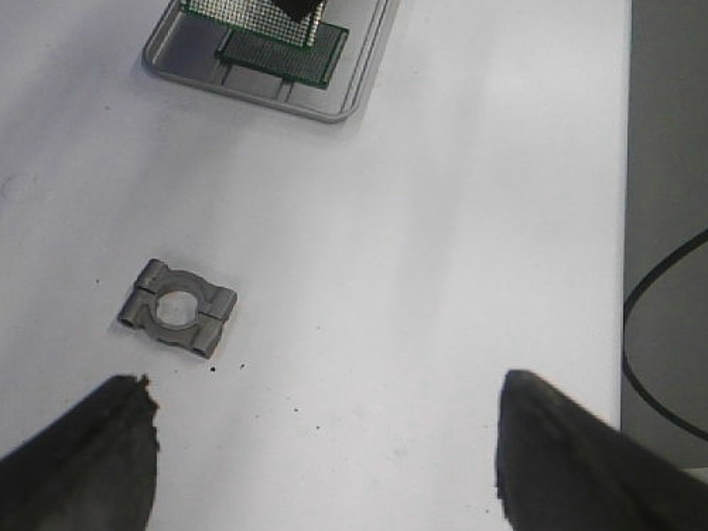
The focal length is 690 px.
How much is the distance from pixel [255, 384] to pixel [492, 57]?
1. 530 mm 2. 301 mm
2
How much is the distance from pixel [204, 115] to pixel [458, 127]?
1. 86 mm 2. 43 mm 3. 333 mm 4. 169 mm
4
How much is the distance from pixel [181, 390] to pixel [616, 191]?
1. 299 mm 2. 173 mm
1
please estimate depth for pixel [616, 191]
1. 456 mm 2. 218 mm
1
